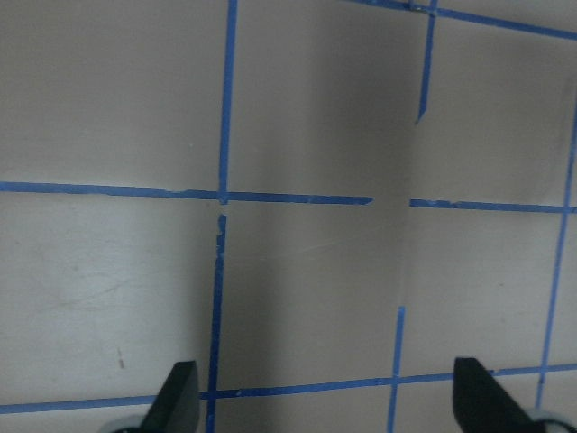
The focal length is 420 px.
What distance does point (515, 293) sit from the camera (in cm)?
59.7

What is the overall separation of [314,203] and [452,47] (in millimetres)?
260

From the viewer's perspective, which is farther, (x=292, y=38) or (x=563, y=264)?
(x=563, y=264)

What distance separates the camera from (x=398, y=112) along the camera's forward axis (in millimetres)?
516

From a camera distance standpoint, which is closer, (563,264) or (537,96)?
(537,96)

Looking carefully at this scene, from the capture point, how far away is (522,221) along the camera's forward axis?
1.915ft

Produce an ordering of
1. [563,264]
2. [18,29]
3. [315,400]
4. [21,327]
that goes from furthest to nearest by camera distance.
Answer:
[563,264] → [315,400] → [21,327] → [18,29]

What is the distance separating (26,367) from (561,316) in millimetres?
706

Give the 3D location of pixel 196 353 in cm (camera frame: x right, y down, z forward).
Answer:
(-11.6, 15.9, 49.2)

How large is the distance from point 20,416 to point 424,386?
49.0cm

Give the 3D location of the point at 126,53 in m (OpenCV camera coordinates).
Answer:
(-0.175, -0.168, 0.434)

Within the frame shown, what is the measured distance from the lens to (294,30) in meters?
0.47

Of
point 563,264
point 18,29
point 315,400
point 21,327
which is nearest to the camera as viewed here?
point 18,29

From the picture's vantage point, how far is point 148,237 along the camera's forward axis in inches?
18.21

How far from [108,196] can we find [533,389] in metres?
0.65

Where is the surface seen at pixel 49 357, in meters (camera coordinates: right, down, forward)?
(-0.266, 0.152, 0.452)

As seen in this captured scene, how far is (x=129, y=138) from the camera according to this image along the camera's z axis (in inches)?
17.52

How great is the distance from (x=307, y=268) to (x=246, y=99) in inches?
8.26

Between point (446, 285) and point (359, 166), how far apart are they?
205 millimetres

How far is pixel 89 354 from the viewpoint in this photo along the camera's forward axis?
0.46 meters

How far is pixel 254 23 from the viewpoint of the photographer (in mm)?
461

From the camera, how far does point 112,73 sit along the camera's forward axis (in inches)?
17.04

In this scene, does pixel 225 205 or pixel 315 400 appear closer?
pixel 225 205
